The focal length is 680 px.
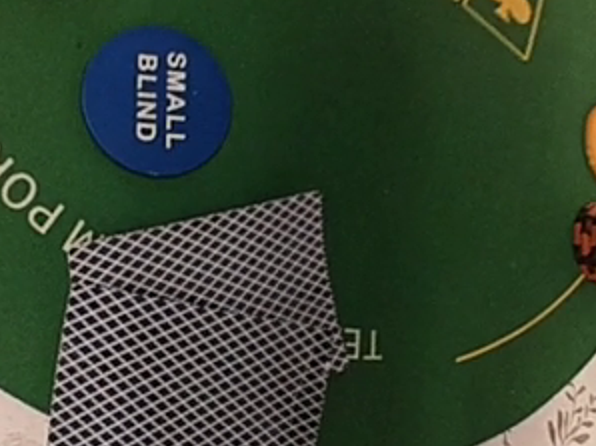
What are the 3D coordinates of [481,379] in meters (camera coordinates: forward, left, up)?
(0.258, -0.072, -0.062)

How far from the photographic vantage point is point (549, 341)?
0.280 m

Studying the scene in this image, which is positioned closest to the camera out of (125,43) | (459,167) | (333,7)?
(125,43)

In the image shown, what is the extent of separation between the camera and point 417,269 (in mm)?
249

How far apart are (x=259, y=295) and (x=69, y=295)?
0.198ft

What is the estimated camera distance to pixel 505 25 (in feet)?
0.959

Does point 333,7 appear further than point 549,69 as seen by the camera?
No

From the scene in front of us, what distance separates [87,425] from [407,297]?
12.2cm

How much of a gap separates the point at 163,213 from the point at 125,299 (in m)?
0.029

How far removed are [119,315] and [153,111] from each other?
0.062 metres

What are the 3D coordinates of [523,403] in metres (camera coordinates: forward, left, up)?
(0.268, -0.093, -0.076)

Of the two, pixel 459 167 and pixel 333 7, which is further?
pixel 459 167

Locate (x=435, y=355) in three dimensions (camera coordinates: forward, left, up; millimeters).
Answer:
(249, -51, -50)

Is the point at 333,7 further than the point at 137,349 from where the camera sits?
Yes

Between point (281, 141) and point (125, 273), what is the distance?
0.069m

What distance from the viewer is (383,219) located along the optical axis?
244 mm

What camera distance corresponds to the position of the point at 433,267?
0.254 m

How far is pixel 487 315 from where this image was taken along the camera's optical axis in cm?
26.4

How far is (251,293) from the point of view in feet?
0.704

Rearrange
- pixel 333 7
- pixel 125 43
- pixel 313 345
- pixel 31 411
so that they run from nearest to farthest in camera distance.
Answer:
1. pixel 31 411
2. pixel 125 43
3. pixel 313 345
4. pixel 333 7

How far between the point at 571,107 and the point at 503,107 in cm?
5.0

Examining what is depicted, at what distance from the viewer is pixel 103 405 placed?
0.615 ft

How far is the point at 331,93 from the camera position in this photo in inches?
9.45
